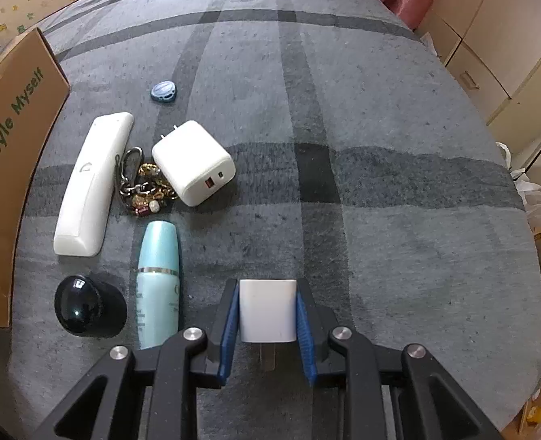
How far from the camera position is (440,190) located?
0.168 m

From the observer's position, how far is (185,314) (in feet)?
0.442

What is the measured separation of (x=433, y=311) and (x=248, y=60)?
0.923 ft

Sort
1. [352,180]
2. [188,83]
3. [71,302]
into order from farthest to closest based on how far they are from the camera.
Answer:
1. [188,83]
2. [352,180]
3. [71,302]

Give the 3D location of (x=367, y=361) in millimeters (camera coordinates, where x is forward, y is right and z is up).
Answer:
(64, 30, -44)

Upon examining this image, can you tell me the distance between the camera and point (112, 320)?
11.7cm

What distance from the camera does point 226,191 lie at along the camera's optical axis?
6.51 inches

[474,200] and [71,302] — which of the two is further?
[474,200]

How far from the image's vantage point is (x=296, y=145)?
18.1 cm

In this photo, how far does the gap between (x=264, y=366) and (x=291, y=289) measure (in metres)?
0.053

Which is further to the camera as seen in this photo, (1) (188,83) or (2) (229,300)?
(1) (188,83)

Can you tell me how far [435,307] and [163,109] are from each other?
10.64 inches

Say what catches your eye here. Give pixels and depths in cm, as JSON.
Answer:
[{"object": "black round cap", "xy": [87, 306], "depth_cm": 10.3}, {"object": "small white plug adapter", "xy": [267, 310], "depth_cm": 10.6}, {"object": "white remote", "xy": [92, 184], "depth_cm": 15.1}, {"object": "pale blue bottle", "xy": [158, 281], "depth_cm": 12.4}, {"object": "larger white charger", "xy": [194, 164], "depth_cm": 15.0}, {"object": "small blue tag", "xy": [164, 91], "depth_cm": 20.1}]

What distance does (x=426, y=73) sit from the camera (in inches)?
9.29

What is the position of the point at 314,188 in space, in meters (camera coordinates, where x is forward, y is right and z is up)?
(0.167, 0.030, 0.021)

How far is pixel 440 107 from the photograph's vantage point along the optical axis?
209 millimetres

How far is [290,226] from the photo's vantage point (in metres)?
0.156
